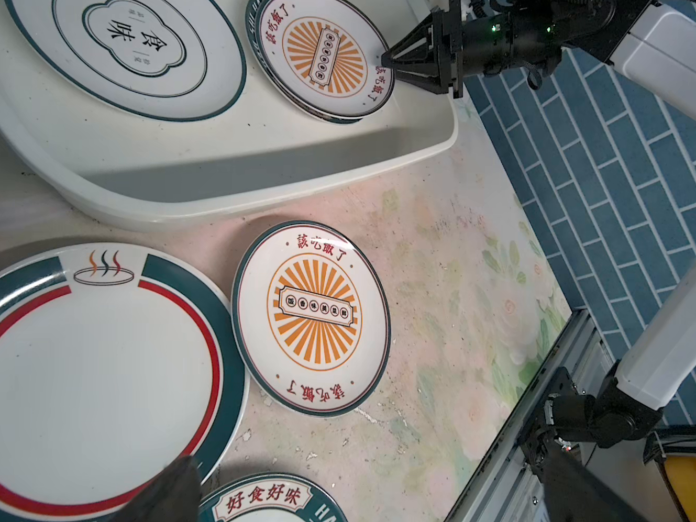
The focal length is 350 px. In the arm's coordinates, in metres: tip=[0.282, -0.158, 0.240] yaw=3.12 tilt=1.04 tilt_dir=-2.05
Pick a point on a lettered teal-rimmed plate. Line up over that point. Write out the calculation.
Lettered teal-rimmed plate: at (270, 509)
Going straight down, the gripper lands at: (180, 449)
Offset right in the picture ≈ 0.071 m
Offset up in the picture ≈ -0.042 m
Picture right, in the arm's axes = (cos(yaw), sin(yaw)) = (cos(3.12), sin(3.12)) = (-1.000, 0.022)
Picture up, in the arm's axes = (-sin(yaw), cos(yaw)) = (-0.022, -1.000)
Move = offset right × picture right + offset up × picture up = 0.071 × (-1.000, 0.022) + (-0.042) × (-0.022, -1.000) = (-0.070, 0.044) m
Goal = tip + move = (0.282, -0.158) + (-0.070, 0.044) = (0.212, -0.114) m
Distance to move = √((-0.070)² + 0.044²) = 0.083 m
Lined up to begin with (within 0.02 m)? 0.083 ≥ 0.02, so no
